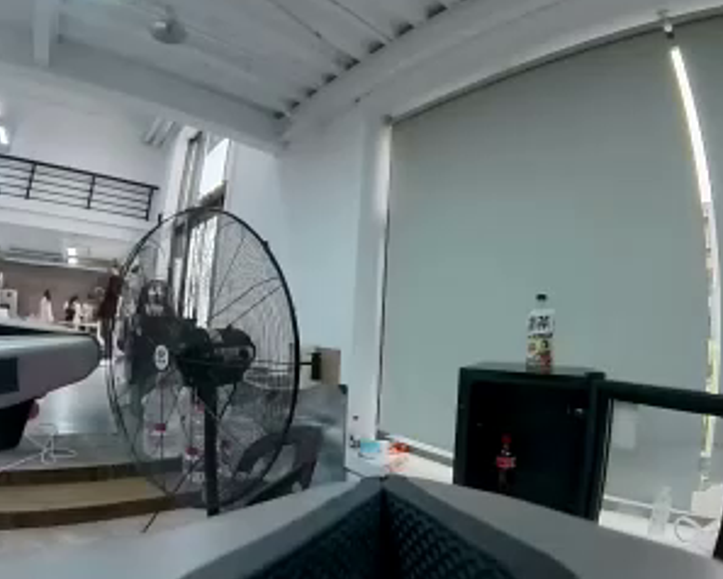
Say how far pixel (444, 422) is from the soda bottle at pixel (502, 461). (Unit: feet) Number only. 3.0
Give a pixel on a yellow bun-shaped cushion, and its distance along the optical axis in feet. yellow bun-shaped cushion not visible
